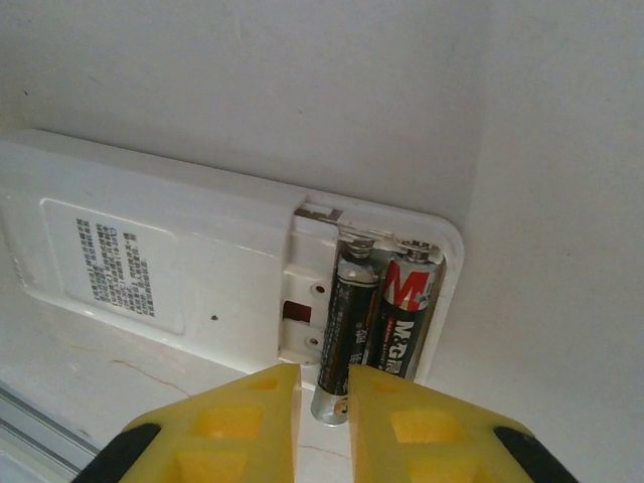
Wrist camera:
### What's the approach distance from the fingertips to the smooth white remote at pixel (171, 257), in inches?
0.5in or so.

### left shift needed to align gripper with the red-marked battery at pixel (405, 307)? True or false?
false

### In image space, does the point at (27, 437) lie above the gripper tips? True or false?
False.

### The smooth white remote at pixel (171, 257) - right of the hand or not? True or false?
false

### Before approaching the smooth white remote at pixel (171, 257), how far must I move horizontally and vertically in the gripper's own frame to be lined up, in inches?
It's 1.5in to the left and 1.0in up in the gripper's frame.

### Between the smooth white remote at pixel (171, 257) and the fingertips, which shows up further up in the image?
The smooth white remote at pixel (171, 257) is further up in the image.

